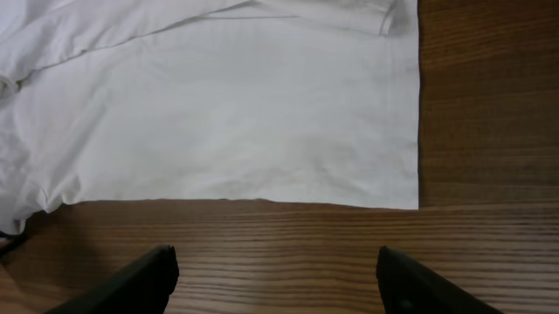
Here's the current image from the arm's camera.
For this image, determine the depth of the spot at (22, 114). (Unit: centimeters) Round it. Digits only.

39

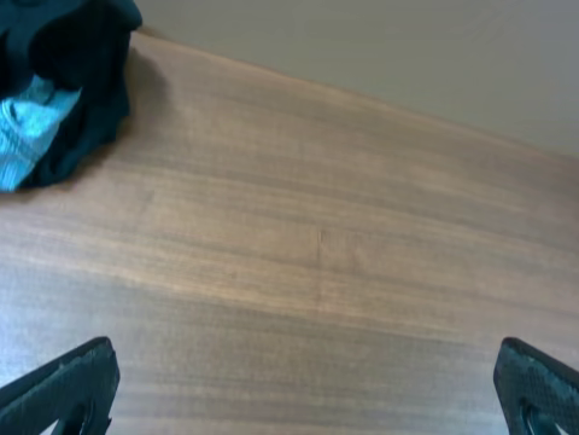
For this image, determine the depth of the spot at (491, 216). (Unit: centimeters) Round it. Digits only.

48

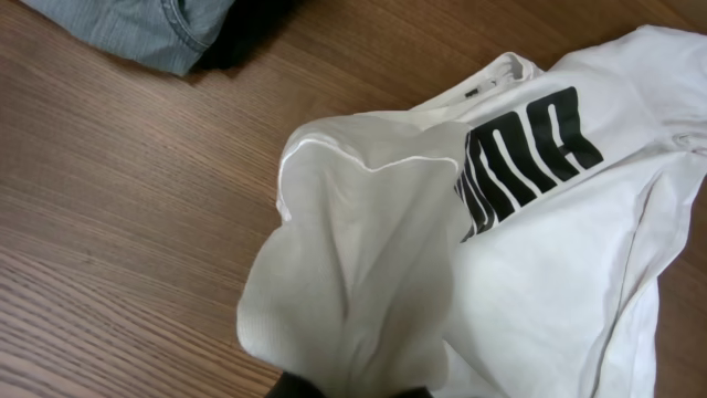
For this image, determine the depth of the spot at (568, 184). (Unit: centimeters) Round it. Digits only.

35

